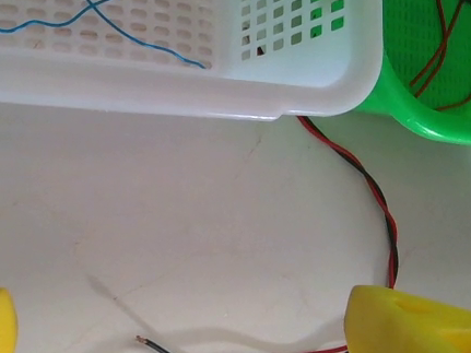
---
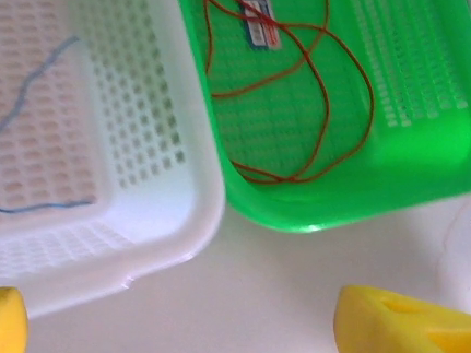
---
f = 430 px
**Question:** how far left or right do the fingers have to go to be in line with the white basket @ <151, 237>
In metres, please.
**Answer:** Left by 0.013 m.

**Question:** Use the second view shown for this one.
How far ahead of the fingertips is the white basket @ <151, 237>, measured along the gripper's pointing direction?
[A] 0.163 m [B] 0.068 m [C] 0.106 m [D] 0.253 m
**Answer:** C

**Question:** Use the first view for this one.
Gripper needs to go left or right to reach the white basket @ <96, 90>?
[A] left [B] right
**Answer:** A

